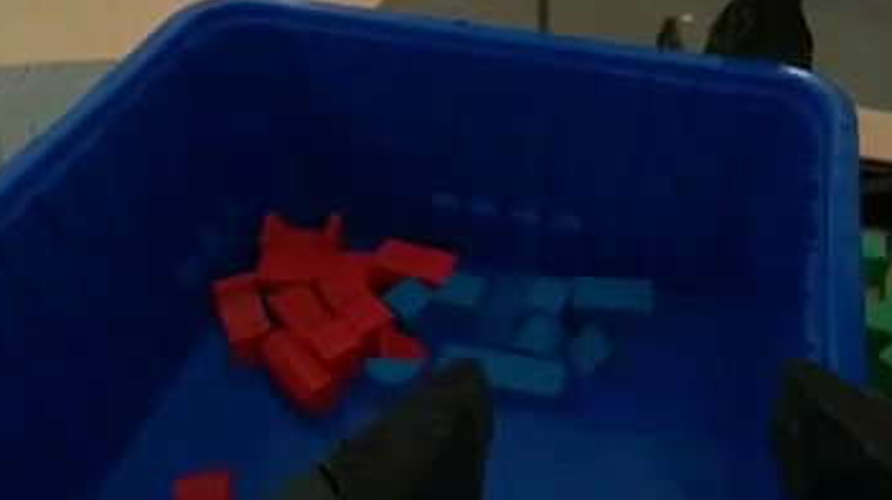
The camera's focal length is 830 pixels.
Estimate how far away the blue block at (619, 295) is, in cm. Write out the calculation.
True span ≈ 5.9 cm
Endpoints: (572, 293), (653, 297)
Apparent span = √((653 − 572)² + (297 − 293)²) = 81 px
Distance from the camera = focal length × true span ÷ apparent span = 830 × 5.9 ÷ 81 = 60.5 cm
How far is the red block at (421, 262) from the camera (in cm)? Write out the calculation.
True span ≈ 5.8 cm
Endpoints: (376, 258), (452, 266)
Apparent span = √((452 − 376)² + (266 − 258)²) = 76 px
Distance from the camera = focal length × true span ÷ apparent span = 830 × 5.8 ÷ 76 = 63.3 cm
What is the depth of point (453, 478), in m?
0.08
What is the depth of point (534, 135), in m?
0.56
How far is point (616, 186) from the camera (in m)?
0.57
